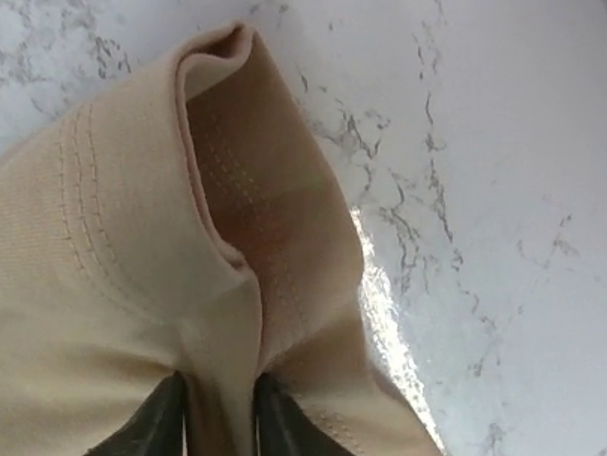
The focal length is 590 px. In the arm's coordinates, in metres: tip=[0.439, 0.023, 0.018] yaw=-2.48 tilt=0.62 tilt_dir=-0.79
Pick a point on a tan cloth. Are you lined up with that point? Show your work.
Tan cloth: pixel (168, 231)
Spot straight below the gripper: (220, 393)
Error right in the picture ≈ -0.008 m
Error up in the picture ≈ 0.043 m
Picture right, in the arm's axes = (cos(yaw), sin(yaw)) = (cos(-2.48), sin(-2.48)) = (-0.789, -0.614)
Picture up, in the arm's axes = (-sin(yaw), cos(yaw)) = (0.614, -0.789)
Move = error right × picture right + error up × picture up = -0.008 × (-0.789, -0.614) + 0.043 × (0.614, -0.789) = (0.033, -0.029) m
New position = tip + move = (0.439, 0.023) + (0.033, -0.029) = (0.472, -0.006) m
Distance to move = √(0.033² + (-0.029)²) = 0.044 m
Lined up (within 0.02 m)? 0.044 ≥ 0.02, so no
